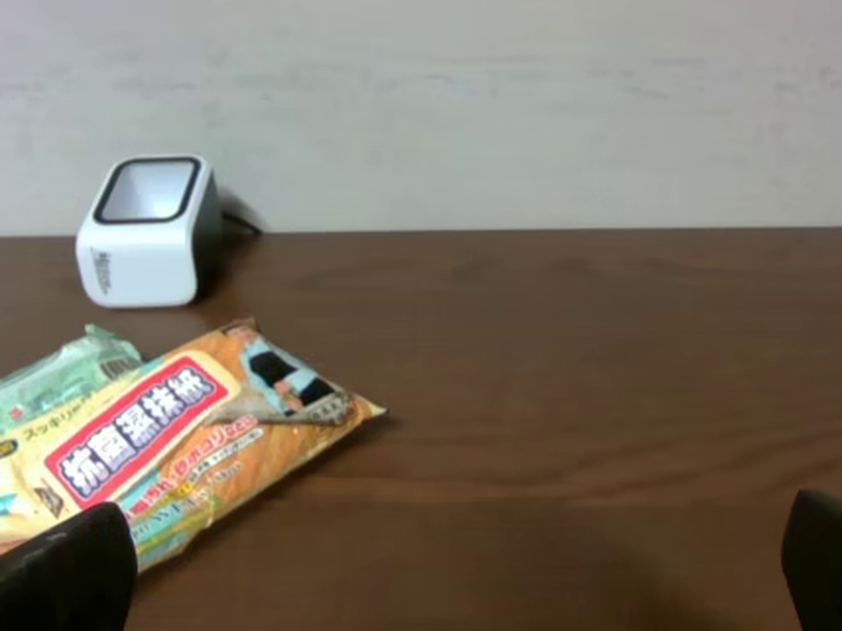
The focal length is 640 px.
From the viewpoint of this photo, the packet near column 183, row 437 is 30.0 centimetres away.
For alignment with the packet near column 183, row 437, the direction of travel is left.
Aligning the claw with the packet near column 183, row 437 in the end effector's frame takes 12.5 centimetres left and 10.1 centimetres down.
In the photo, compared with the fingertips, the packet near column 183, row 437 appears higher.
